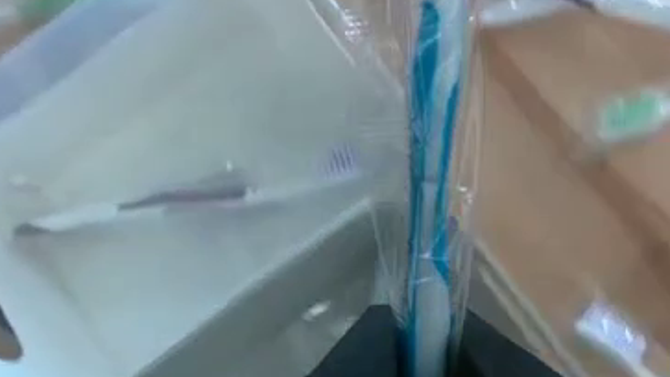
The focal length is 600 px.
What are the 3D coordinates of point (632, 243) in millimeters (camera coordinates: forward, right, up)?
(271, 139, -25)

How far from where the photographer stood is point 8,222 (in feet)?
0.982

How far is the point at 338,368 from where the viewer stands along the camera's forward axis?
0.254ft

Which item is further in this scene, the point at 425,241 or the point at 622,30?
the point at 622,30

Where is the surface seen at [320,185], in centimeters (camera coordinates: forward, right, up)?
(29.7, -0.7, 0.1)

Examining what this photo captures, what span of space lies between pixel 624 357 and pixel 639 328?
1.6cm

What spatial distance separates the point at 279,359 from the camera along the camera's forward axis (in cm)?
28.4

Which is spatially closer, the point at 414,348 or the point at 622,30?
the point at 414,348

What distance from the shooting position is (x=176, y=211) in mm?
309

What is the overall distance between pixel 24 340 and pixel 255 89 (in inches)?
6.29

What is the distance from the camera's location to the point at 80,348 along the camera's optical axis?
0.299 meters

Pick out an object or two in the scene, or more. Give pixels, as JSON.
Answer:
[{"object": "blue wrapped toothbrush", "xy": [425, 183]}]

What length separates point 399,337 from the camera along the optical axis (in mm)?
91

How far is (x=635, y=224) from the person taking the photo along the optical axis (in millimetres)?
272

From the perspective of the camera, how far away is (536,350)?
26.9cm

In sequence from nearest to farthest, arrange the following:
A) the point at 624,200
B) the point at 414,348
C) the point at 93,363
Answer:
the point at 414,348
the point at 624,200
the point at 93,363

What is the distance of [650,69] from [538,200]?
0.275 feet

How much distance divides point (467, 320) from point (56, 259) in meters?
0.269
